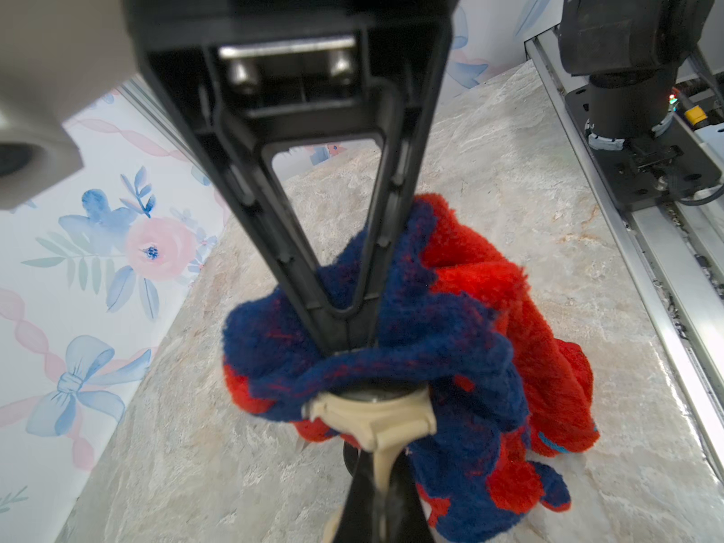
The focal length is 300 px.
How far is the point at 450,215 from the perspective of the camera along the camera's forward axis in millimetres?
81

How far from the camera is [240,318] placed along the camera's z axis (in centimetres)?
8.0

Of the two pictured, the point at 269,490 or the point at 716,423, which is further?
the point at 269,490

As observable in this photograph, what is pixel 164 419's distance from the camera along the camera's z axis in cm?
44.6

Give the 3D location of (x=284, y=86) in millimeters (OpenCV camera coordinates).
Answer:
(-16, -36, 66)

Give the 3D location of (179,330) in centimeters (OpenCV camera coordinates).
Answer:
(-32.5, 10.0, 57.0)

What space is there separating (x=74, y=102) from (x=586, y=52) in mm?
320

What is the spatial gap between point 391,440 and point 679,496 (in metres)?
0.20

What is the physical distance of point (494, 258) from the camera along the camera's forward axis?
3.43 inches

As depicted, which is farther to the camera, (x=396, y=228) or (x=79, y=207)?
(x=79, y=207)

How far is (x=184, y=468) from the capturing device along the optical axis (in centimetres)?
37.2

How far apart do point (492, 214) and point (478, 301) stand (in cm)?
29.3

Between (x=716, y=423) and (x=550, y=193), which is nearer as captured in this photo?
(x=716, y=423)

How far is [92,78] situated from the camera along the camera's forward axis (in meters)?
0.09

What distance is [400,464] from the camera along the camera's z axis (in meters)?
0.08

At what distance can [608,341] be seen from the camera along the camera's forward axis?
0.680 ft

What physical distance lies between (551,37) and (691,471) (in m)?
0.55

